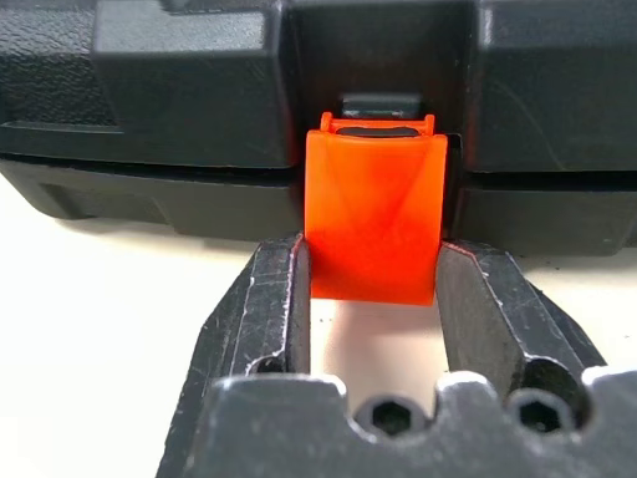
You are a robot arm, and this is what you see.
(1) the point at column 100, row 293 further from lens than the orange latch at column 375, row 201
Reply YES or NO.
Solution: YES.
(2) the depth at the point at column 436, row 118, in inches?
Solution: 3.8 inches.
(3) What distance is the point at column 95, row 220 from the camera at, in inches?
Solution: 5.9 inches.
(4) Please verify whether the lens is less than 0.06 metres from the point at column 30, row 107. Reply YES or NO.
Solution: NO.
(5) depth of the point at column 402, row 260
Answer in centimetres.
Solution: 10.0 centimetres.
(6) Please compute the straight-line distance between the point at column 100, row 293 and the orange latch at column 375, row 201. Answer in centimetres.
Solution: 8.0 centimetres.
